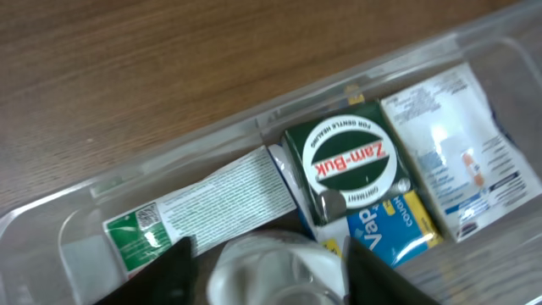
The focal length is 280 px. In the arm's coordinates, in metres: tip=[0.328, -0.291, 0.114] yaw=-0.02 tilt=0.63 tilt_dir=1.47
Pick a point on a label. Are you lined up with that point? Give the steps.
Label: pixel (212, 211)
Where the gripper would land if lowered vertically: (263, 226)
Gap right in the image ≈ -0.034 m
Gap up in the image ≈ 0.010 m
Image right, in the arm's axes = (cos(yaw), sin(yaw)) = (cos(-0.02), sin(-0.02)) = (1.000, -0.020)
Image up, in the arm's axes = (-sin(yaw), cos(yaw)) = (0.020, 1.000)
Move = gap right × image right + gap up × image up = -0.034 × (1.000, -0.020) + 0.010 × (0.020, 1.000) = (-0.034, 0.011) m
New position = tip + move = (0.328, -0.291) + (-0.034, 0.011) = (0.294, -0.280) m
Distance to move = √((-0.034)² + 0.011²) = 0.036 m
Lined up (within 0.02 m)? 0.036 ≥ 0.02, so no
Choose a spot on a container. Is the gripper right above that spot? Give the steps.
Container: pixel (57, 227)
Where the gripper would land if lowered vertically: (263, 226)
Gap right in the image ≈ -0.158 m
Gap up in the image ≈ -0.004 m
Image right, in the arm's axes = (cos(yaw), sin(yaw)) = (cos(-0.02), sin(-0.02)) = (1.000, -0.020)
Image up, in the arm's axes = (-sin(yaw), cos(yaw)) = (0.020, 1.000)
Move = gap right × image right + gap up × image up = -0.158 × (1.000, -0.020) + (-0.004) × (0.020, 1.000) = (-0.158, -0.001) m
New position = tip + move = (0.328, -0.291) + (-0.158, -0.001) = (0.170, -0.292) m
Distance to move = √((-0.158)² + (-0.001)²) = 0.158 m
Lined up (within 0.02 m)? 0.158 ≥ 0.02, so no
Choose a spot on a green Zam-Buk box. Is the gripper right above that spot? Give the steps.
Green Zam-Buk box: pixel (351, 174)
Where the gripper would land if lowered vertically: (263, 226)
Gap right in the image ≈ 0.049 m
Gap up in the image ≈ 0.033 m
Image right, in the arm's axes = (cos(yaw), sin(yaw)) = (cos(-0.02), sin(-0.02)) = (1.000, -0.020)
Image up, in the arm's axes = (-sin(yaw), cos(yaw)) = (0.020, 1.000)
Move = gap right × image right + gap up × image up = 0.049 × (1.000, -0.020) + 0.033 × (0.020, 1.000) = (0.050, 0.032) m
New position = tip + move = (0.328, -0.291) + (0.050, 0.032) = (0.378, -0.259) m
Distance to move = √(0.050² + 0.032²) = 0.059 m
Lined up (within 0.02 m)? 0.059 ≥ 0.02, so no
